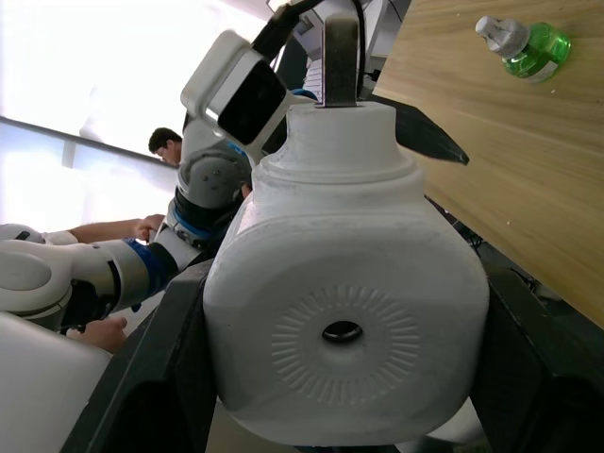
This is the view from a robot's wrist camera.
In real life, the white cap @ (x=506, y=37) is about 4.3 cm long.
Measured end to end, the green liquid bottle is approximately 6.4 cm.
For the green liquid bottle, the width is 4.1 cm.
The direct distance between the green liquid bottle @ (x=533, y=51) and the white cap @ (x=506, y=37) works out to 2.8 cm.
